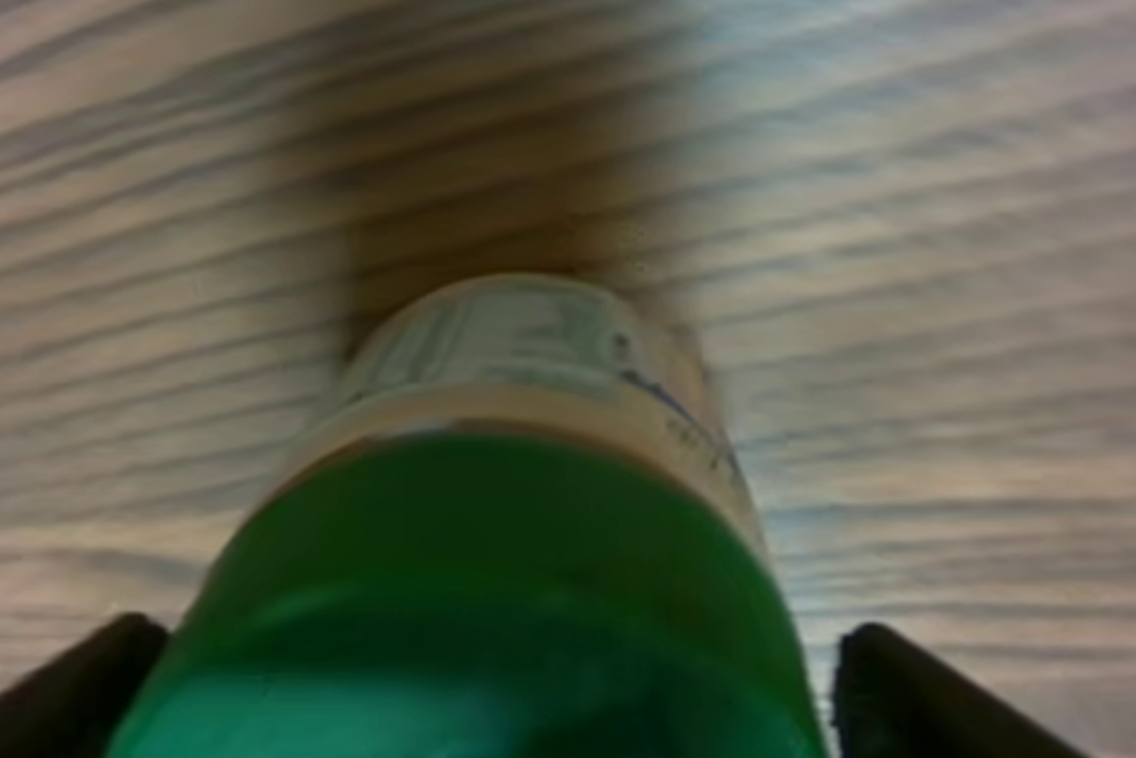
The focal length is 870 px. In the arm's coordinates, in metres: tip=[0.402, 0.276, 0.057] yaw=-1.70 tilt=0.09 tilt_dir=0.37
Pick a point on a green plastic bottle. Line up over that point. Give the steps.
Green plastic bottle: pixel (488, 652)
Where the gripper would land: (540, 431)
Offset right in the picture: about 0.000 m
Offset up in the picture: about 0.025 m (measured parallel to the ground, though from here the point appears below the landing spot)
Picture right, in the arm's axes = (cos(yaw), sin(yaw)) = (cos(-1.70), sin(-1.70)) = (-0.129, -0.992)
Picture up, in the arm's axes = (-sin(yaw), cos(yaw)) = (0.992, -0.129)
Move = offset right * picture right + offset up * picture up = 0.000 * (-0.129, -0.992) + 0.025 * (0.992, -0.129) = (0.025, -0.003) m
New position = tip + move = (0.402, 0.276) + (0.025, -0.003) = (0.427, 0.273) m
Distance to move = sqrt(0.025^2 + (-0.003)^2) = 0.025 m
Lined up before the move (within 0.02 m)? 0.025 >= 0.02, so no
